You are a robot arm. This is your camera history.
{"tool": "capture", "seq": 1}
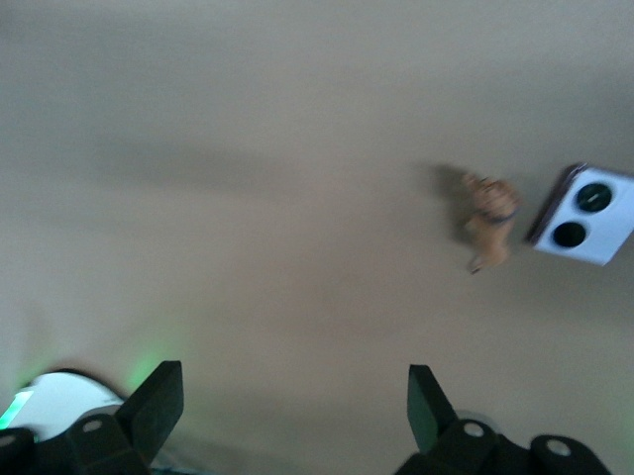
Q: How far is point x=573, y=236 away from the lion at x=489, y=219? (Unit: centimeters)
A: About 11.0 cm.
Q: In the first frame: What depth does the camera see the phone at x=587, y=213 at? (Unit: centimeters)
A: 34.2 cm, roughly.
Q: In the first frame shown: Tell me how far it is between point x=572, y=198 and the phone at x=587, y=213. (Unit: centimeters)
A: About 2.0 cm, straight-line.
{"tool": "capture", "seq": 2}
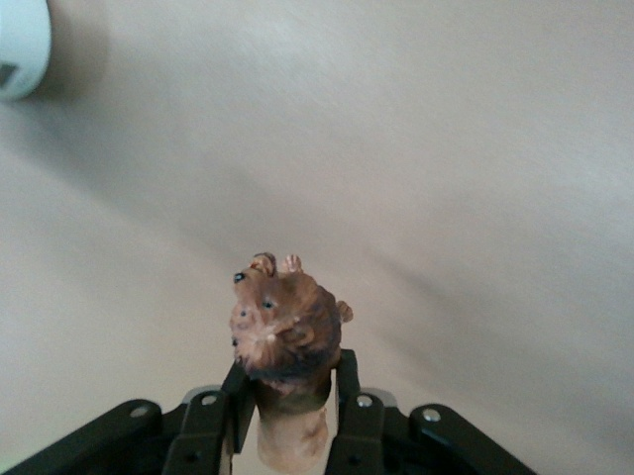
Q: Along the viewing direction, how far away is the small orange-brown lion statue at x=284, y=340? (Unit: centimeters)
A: Around 10.2 cm.
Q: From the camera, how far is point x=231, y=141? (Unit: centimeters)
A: 27.0 cm.
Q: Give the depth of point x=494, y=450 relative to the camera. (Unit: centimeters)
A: Approximately 9.5 cm.
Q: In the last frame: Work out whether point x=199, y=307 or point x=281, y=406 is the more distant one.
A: point x=199, y=307
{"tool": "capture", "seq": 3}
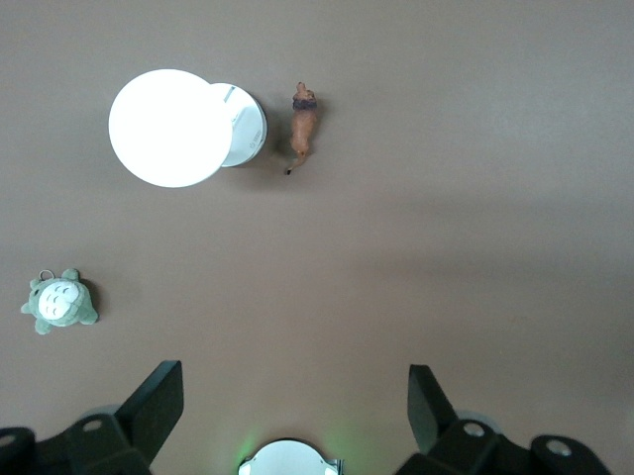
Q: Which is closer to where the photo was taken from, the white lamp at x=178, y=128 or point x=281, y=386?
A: The white lamp at x=178, y=128 sits closer.
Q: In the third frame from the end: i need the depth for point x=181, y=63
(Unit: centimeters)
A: I'd estimate 33.5 cm.
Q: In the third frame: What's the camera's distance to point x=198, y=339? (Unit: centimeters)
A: Looks like 67.2 cm.
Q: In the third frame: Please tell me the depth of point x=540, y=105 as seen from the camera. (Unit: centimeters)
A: 57.4 cm.
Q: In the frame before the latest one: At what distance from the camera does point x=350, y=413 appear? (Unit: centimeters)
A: It's 11.1 cm away.
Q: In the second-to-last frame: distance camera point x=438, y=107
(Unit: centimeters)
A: Maybe 22.6 cm.
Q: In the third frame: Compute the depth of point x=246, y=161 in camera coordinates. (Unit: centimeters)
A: 57.9 cm from the camera.
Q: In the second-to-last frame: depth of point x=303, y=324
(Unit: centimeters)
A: It's about 10.5 cm away.
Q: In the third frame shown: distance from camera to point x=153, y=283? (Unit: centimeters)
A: 64.8 cm or so.
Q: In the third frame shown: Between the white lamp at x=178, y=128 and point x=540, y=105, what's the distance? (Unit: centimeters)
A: That's roughly 52.0 cm.
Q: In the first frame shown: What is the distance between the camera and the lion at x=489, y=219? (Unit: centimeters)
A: Around 30.7 cm.
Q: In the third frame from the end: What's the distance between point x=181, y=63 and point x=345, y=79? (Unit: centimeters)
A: 14.5 cm
